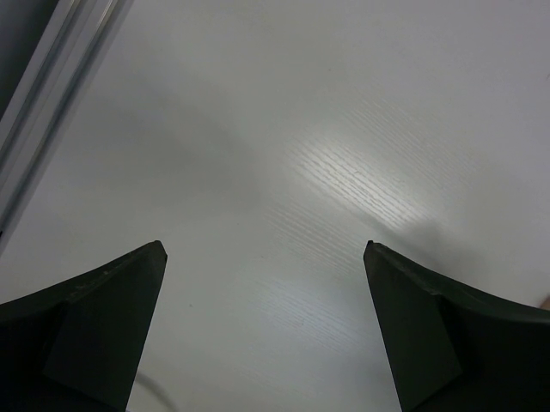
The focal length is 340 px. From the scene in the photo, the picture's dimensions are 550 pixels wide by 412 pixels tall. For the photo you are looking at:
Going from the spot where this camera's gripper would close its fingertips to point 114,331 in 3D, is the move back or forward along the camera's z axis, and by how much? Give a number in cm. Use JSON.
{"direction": "back", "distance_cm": 4.7}

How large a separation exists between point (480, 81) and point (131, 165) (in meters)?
0.324

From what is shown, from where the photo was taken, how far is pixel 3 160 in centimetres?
28.8

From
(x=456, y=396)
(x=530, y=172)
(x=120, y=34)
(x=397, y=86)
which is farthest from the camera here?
(x=530, y=172)

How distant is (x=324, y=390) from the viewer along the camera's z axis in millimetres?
374

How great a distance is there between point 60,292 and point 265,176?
22.9cm

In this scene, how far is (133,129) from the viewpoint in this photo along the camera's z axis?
28.5 cm

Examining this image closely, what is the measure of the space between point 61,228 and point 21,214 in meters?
0.035

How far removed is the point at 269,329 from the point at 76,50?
306 millimetres

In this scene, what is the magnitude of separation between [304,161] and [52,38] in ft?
0.750

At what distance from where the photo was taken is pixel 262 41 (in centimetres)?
27.8

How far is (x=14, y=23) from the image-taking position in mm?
277

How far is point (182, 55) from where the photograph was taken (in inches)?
10.82

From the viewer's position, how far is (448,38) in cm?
29.3

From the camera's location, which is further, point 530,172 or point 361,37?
point 530,172

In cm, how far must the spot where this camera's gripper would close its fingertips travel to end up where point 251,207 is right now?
16.5

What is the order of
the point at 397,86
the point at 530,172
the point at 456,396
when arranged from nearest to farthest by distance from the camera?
the point at 456,396
the point at 397,86
the point at 530,172

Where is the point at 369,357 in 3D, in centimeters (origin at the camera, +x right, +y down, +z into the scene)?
(10.0, 16.6, 36.8)

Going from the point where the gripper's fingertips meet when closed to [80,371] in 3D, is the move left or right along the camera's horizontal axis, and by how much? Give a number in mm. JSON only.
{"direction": "left", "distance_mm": 43}

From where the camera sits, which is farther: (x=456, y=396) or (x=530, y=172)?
(x=530, y=172)

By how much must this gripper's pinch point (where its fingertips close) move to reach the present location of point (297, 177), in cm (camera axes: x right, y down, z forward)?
(2.5, -4.5, 16.1)

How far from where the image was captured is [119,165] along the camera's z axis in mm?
291

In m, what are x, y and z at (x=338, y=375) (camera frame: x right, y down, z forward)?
(0.066, 0.187, 0.370)

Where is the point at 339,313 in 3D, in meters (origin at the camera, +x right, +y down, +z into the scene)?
(0.063, 0.112, 0.350)

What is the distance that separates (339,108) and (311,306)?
0.197 metres

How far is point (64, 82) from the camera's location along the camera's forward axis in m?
0.274
